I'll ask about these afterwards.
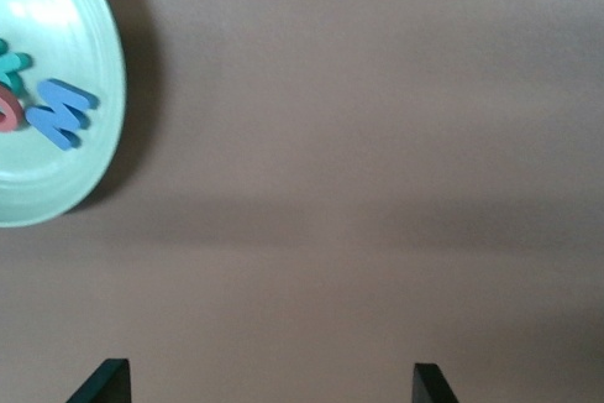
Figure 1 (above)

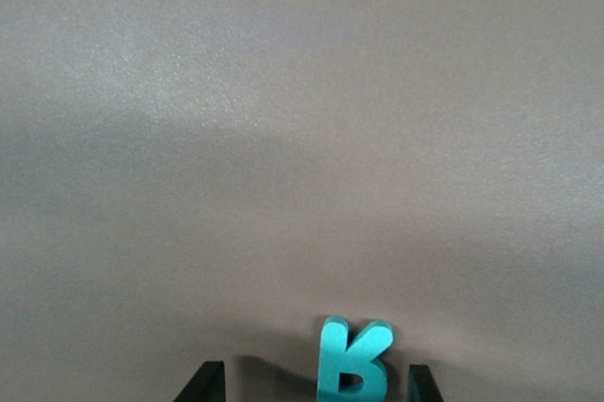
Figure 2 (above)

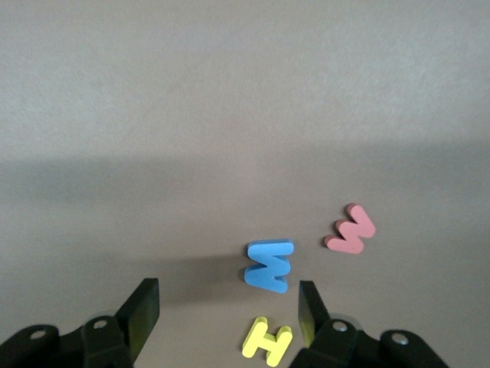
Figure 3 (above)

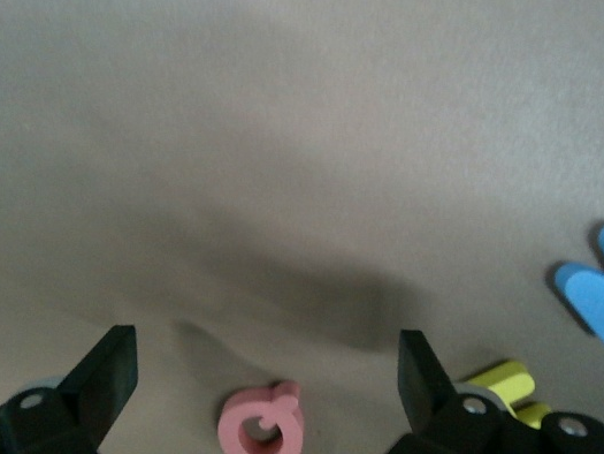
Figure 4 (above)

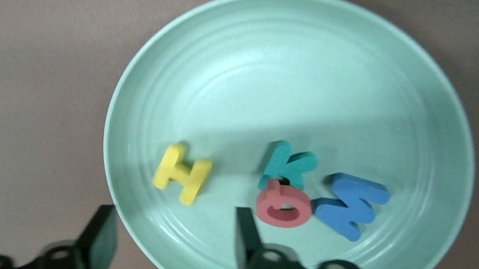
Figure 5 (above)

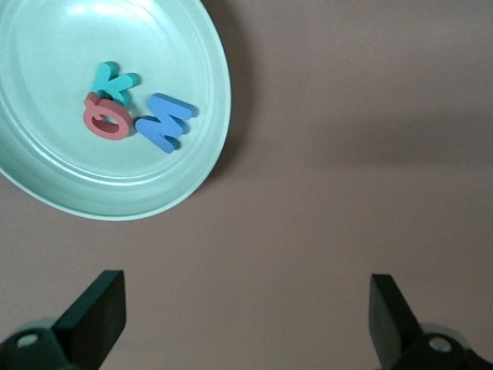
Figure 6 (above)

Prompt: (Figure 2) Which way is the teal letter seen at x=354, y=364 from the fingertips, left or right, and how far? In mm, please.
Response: 14 mm right.

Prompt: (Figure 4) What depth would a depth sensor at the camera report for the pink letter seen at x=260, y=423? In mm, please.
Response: Looks like 164 mm.

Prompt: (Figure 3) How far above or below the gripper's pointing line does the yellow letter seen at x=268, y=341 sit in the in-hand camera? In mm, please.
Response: Move 56 mm down.

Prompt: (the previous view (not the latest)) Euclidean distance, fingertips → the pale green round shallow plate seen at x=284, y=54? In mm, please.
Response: 112 mm.

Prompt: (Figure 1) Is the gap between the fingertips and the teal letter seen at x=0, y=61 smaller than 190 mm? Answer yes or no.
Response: No

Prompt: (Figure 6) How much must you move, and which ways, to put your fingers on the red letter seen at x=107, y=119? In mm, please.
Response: Go 107 mm left, 63 mm up and 132 mm forward.

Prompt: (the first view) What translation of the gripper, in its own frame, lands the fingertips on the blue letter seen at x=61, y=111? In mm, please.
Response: That's 133 mm left, 107 mm up and 127 mm forward.

